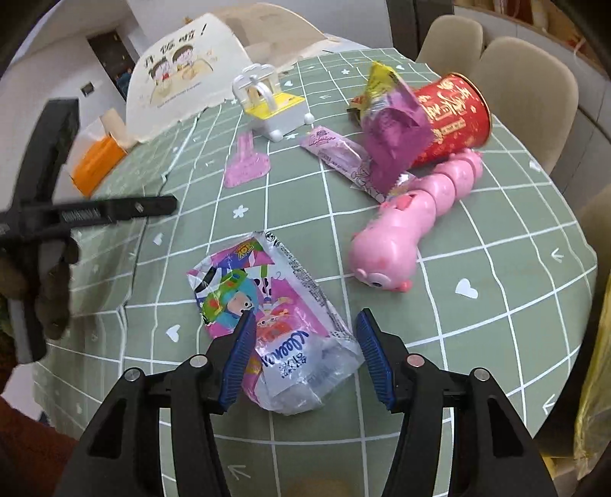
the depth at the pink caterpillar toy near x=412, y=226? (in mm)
111 mm.
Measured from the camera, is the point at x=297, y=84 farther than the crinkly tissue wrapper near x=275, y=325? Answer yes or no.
Yes.
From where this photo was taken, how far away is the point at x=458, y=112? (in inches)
4.7 in.
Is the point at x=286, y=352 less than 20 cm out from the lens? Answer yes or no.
Yes.
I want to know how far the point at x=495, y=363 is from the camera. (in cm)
9.1 cm.
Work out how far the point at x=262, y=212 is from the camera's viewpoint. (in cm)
18.4 cm.
